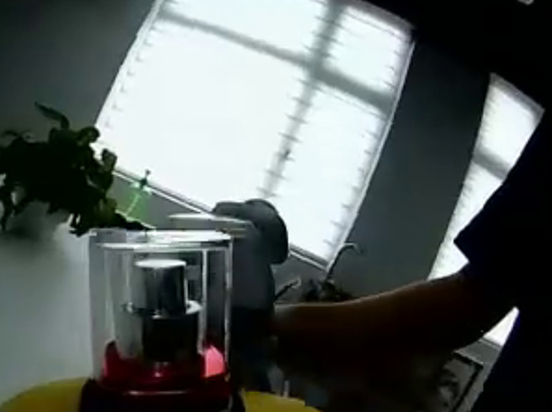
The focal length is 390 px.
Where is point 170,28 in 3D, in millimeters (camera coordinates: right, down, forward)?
(-671, -1237, 2450)

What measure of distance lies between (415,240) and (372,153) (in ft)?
2.093

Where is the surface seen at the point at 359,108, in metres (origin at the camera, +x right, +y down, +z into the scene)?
(0.585, -0.639, 2.551)

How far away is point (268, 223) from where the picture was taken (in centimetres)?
23.2

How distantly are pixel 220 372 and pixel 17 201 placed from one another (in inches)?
37.04

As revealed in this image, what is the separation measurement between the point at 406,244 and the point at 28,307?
2.358 metres

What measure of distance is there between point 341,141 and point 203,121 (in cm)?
90.8

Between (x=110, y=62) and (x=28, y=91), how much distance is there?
640 millimetres

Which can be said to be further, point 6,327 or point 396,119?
point 396,119

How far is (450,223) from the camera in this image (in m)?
2.559

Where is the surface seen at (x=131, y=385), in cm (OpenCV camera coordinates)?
(-3.5, 4.6, 8.7)

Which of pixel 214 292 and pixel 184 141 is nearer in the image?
pixel 214 292

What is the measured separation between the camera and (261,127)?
8.207 feet

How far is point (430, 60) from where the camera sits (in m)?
2.549

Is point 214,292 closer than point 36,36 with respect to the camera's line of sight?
Yes

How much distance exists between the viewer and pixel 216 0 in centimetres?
247.9

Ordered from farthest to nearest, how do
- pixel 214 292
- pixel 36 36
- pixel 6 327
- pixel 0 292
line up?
1. pixel 36 36
2. pixel 0 292
3. pixel 6 327
4. pixel 214 292

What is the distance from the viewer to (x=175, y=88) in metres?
2.454

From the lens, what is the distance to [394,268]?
2.512 m

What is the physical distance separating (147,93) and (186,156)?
510mm

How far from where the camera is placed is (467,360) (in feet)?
6.910

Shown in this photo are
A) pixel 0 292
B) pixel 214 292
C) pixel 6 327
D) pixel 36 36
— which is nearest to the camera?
pixel 214 292

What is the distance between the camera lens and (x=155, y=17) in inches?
95.02
